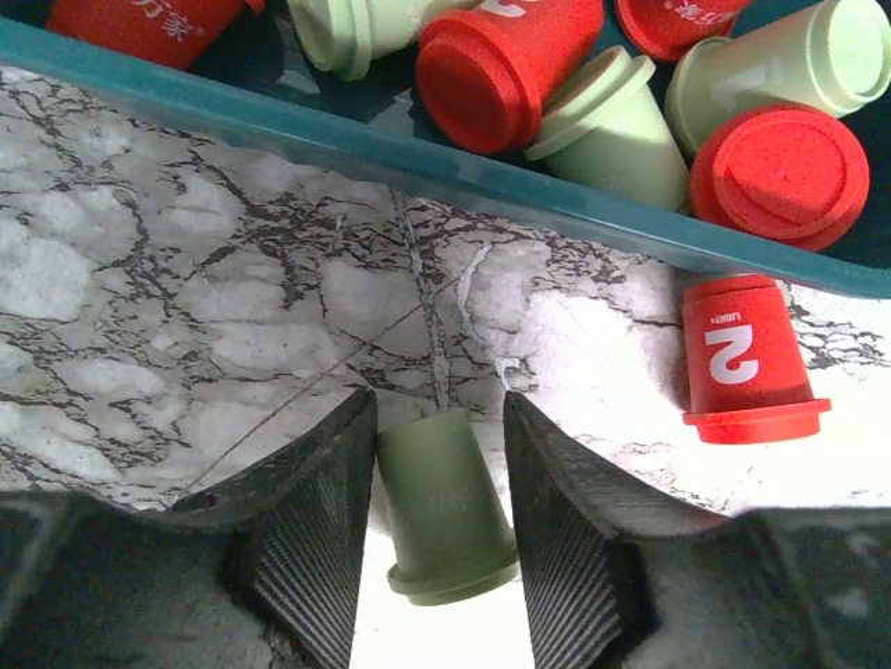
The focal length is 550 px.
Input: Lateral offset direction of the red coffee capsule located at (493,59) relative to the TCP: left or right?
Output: right
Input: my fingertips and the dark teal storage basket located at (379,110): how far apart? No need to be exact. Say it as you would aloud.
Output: eight centimetres
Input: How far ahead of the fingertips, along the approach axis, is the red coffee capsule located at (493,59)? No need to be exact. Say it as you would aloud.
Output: four centimetres
